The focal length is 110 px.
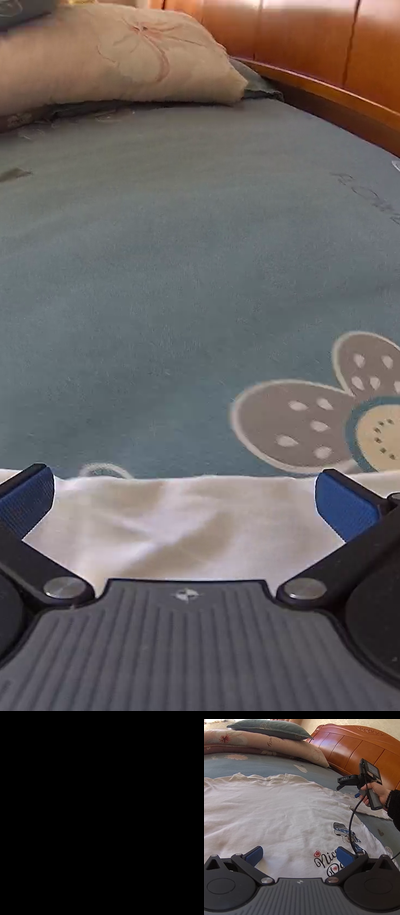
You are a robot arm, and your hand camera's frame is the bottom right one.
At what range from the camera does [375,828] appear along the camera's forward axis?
0.344 meters

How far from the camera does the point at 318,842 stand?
0.203 meters

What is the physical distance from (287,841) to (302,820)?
7.2 centimetres

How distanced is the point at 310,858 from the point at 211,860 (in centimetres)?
13.9

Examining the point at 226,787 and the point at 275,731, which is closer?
the point at 226,787

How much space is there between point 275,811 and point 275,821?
34 millimetres

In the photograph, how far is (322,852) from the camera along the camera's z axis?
0.618 feet

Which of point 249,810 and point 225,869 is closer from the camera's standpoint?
point 225,869

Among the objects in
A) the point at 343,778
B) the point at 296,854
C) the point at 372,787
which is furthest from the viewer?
the point at 343,778

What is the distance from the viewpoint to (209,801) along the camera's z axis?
0.180m

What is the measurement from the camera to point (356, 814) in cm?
36.2

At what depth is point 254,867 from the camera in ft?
0.237

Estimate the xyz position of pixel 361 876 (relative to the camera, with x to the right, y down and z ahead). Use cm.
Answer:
(3.9, 3.8, 5.8)

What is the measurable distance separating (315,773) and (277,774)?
313mm

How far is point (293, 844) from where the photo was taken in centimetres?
18.0

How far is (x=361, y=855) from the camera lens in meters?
0.091

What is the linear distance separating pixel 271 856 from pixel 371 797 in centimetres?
33.6

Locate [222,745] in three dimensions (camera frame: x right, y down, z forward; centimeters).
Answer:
(-53.4, -49.7, 50.4)

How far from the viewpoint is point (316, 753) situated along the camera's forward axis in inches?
34.91

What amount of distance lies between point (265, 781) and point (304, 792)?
13.1cm

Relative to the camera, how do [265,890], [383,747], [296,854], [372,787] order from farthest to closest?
[383,747] > [372,787] > [296,854] > [265,890]

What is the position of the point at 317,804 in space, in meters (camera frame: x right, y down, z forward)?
(0.044, -0.037, 0.319)

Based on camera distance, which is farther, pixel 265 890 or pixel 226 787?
pixel 226 787
